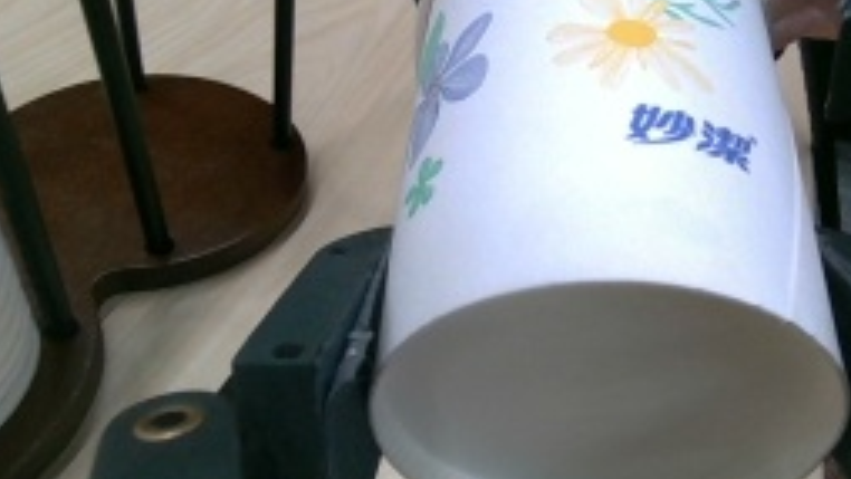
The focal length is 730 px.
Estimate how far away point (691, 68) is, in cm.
7.7
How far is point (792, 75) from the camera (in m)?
0.424
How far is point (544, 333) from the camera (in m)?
0.065
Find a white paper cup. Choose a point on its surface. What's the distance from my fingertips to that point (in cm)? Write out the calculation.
Where the fingertips would meet: pixel (588, 283), depth ≈ 11.4 cm
White paper cup: pixel (611, 383), depth ≈ 7.0 cm
Ahead = object depth - fingertip depth = 7.0 - 11.4 = -4.4 cm
Right of the fingertips ≈ -0.1 cm
Down from the fingertips ≈ 0.7 cm
Distance = √(ahead² + right² + down²) = √((-4.4)² + (-0.1)² + 0.7²) = 4.5 cm
